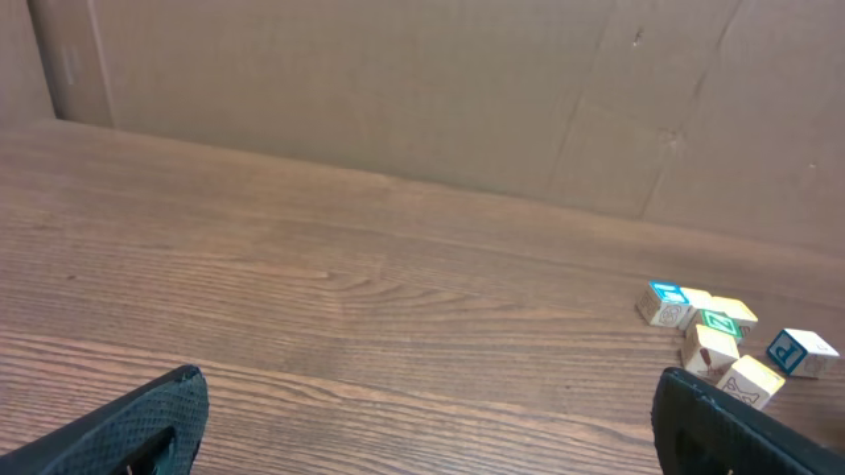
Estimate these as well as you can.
Operator: The yellow-faced cube seen at column 749, row 381: still ahead of the fingertips after they advance 42 cm in the direction they face?
(A) No
(B) Yes
Robot: A
Operator: Give the distance from the end effector fingertips to the pale cube seen at column 664, row 304.
(A) 73.9 cm
(B) 38.3 cm
(C) 19.8 cm
Robot: B
Operator: Give me the side offset to the yellow-faced cube seen at column 749, row 381, measured from the fingertips.
(A) 24.6 cm to the right
(B) 24.6 cm to the left
Robot: A
